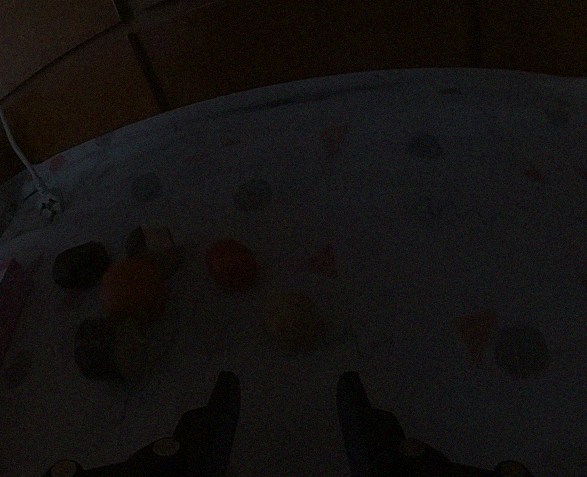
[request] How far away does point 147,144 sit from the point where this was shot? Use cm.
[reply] Estimated at 38.1cm.
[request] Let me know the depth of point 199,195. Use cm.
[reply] Depth: 27.3cm.
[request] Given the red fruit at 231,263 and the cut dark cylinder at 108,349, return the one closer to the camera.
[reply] The cut dark cylinder is nearer the lens.
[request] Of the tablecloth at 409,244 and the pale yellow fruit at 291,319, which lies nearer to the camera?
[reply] Closer: the pale yellow fruit
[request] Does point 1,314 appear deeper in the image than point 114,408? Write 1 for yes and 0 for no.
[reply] 1
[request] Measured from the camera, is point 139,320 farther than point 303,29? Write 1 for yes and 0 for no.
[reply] 0
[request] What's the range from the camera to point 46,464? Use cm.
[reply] It's roughly 12.2cm from the lens.
